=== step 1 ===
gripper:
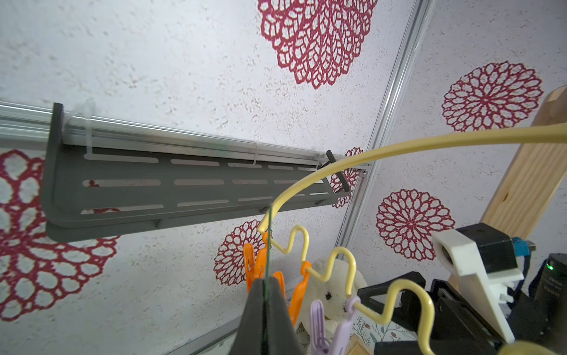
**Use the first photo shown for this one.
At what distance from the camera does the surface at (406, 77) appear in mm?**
635mm

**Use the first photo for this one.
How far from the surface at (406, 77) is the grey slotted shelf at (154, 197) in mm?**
773mm

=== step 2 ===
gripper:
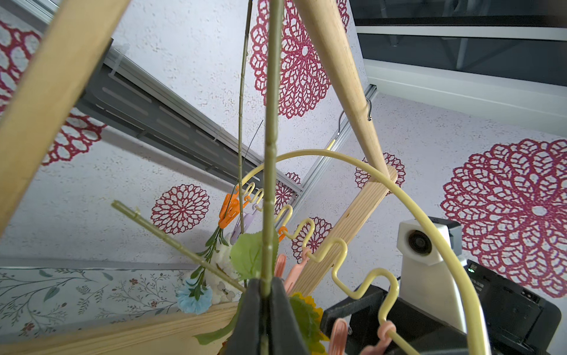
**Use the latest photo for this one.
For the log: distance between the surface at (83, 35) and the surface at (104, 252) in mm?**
588mm

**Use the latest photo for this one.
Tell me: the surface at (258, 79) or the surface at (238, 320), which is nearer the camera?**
The surface at (238, 320)

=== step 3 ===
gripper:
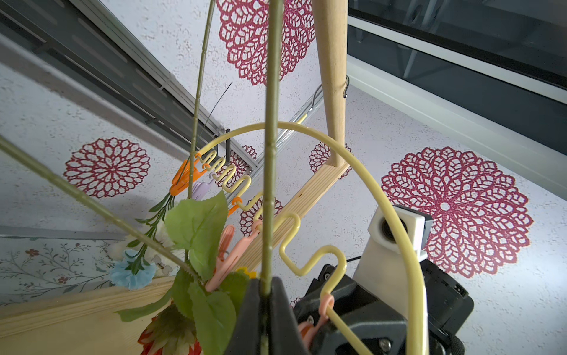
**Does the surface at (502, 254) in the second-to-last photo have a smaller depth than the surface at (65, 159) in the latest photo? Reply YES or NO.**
NO

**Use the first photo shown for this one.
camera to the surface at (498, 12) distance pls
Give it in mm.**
498mm

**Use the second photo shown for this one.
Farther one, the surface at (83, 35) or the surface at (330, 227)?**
The surface at (330, 227)

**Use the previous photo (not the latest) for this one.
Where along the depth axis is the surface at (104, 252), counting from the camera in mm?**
501mm

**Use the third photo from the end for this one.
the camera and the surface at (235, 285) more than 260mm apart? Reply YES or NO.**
YES

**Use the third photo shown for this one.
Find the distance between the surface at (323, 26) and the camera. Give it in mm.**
171mm

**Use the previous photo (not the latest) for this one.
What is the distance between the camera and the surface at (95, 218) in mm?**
454mm

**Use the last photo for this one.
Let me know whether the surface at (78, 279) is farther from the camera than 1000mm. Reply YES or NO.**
NO

